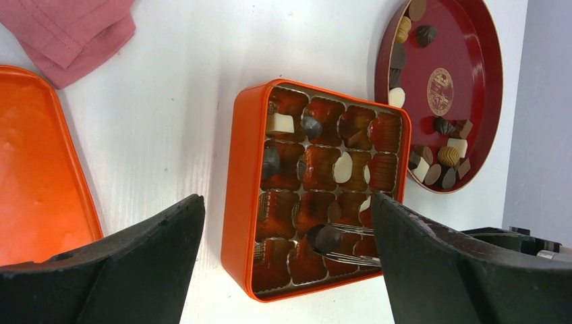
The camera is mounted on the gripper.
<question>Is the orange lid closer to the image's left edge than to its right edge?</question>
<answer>yes</answer>
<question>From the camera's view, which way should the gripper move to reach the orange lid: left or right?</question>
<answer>left</answer>
